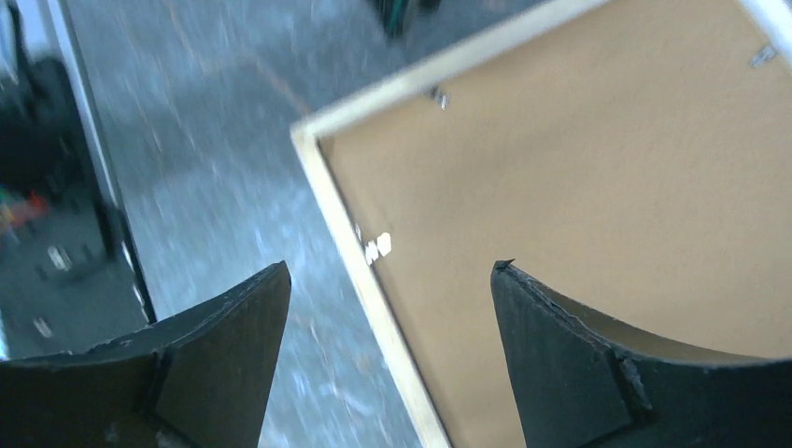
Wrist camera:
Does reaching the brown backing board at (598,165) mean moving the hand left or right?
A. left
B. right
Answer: B
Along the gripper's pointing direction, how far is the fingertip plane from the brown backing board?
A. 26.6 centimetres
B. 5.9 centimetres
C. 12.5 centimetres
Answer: C
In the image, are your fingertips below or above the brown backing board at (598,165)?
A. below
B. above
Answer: A
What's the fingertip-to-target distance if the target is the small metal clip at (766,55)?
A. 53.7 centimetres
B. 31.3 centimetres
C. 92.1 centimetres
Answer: B
